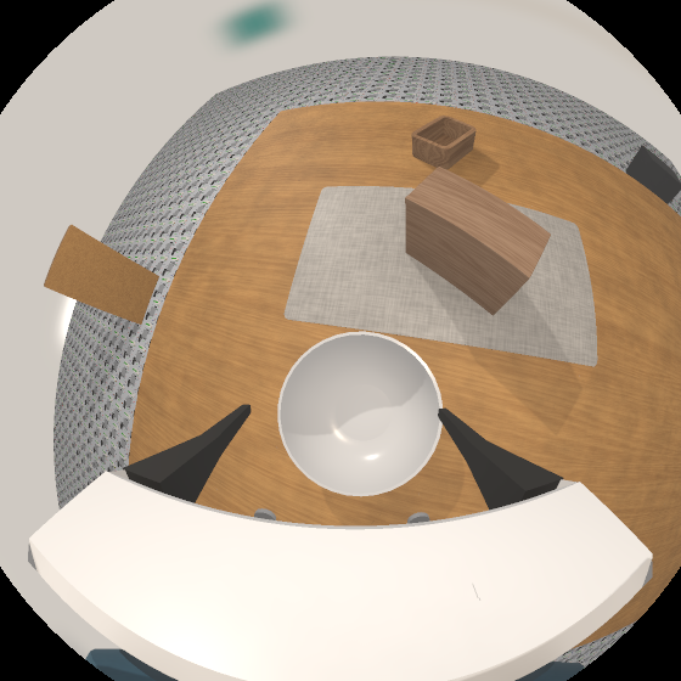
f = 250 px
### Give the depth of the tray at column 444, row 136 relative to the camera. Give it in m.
approximately 0.33 m

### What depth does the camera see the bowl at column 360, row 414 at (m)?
approximately 0.26 m

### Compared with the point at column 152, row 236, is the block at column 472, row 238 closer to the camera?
yes

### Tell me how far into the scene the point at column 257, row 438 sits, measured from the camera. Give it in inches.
approximately 11 in

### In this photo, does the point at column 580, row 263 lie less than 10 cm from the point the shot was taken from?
no

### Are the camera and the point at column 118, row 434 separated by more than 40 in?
yes

